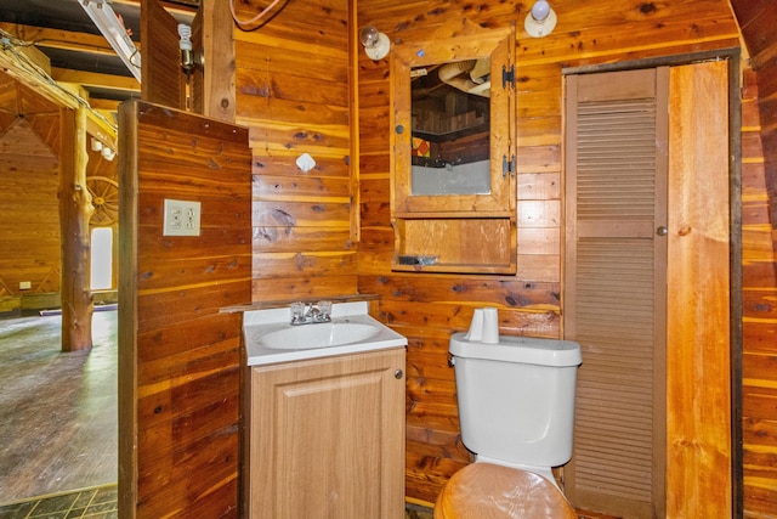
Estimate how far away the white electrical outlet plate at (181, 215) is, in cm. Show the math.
Opposite edges: (162, 217), (201, 217)
Physical size ≈ 12.2 cm
Apparent size = 201 − 162 = 39 px
Focal length ≈ 370 px
Depth = focal length × physical size ÷ apparent size = 370 × 12.2 ÷ 39 = 115.7 cm
